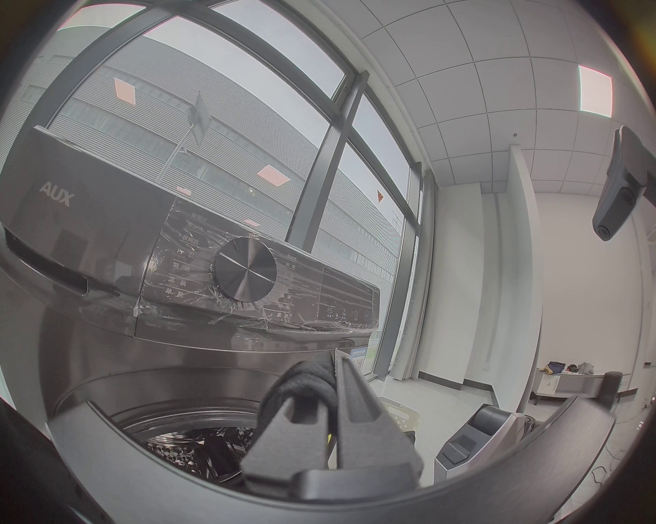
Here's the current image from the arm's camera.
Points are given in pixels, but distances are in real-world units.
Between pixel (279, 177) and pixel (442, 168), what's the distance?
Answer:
8.0 feet
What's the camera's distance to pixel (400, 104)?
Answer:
4.8 feet
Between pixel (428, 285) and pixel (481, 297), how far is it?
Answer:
2.4 feet
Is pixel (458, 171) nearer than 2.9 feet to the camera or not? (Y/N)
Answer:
N
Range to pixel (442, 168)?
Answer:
6.9 feet
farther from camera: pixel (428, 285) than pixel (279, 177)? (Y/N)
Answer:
Y
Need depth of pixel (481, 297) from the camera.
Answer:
5.8 feet
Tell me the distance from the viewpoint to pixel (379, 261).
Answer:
5.6 feet
